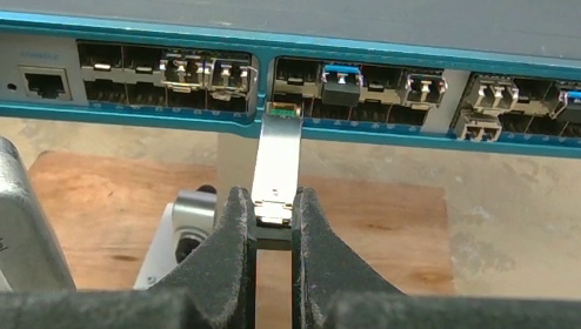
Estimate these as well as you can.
I'm wondering how far the surface at (6, 101) is from the surface at (427, 84). Say it as you would aloud.
six inches
The surface at (184, 252) or the surface at (199, 94): which one is farther away from the camera?
the surface at (184, 252)
Tell me the distance between the camera and the surface at (6, 101). Say it as you would aloud.
seven inches
